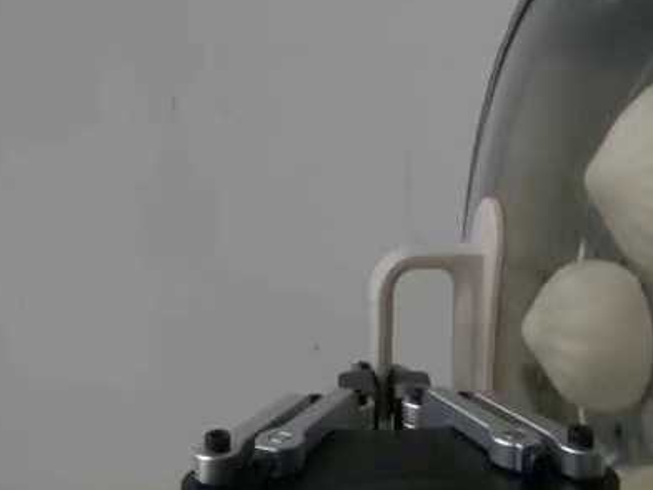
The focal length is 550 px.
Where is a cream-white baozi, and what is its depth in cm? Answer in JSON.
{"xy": [587, 325], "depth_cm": 25.7}
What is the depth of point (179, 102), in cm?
50.2
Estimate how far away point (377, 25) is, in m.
0.50
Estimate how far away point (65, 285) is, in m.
0.51
